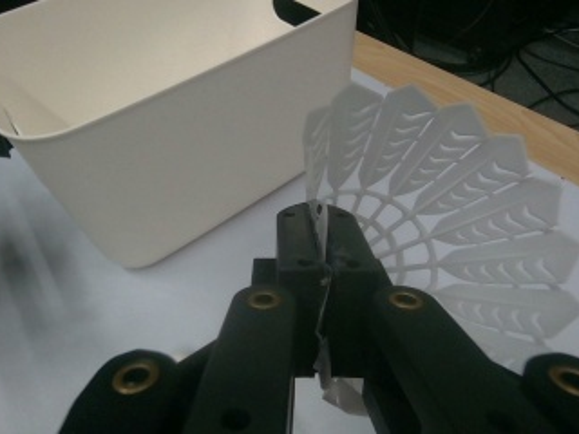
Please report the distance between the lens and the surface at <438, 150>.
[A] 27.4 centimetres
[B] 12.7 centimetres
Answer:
[B] 12.7 centimetres
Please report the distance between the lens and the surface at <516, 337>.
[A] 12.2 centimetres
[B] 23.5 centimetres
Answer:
[A] 12.2 centimetres
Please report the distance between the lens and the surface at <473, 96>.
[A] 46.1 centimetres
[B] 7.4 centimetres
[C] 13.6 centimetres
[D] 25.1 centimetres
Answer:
[A] 46.1 centimetres
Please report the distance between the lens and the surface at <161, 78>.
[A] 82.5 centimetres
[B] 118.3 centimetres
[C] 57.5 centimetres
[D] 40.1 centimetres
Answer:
[D] 40.1 centimetres
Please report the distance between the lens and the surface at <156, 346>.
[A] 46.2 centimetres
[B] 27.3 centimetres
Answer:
[B] 27.3 centimetres
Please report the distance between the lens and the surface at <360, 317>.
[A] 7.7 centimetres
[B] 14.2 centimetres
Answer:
[A] 7.7 centimetres
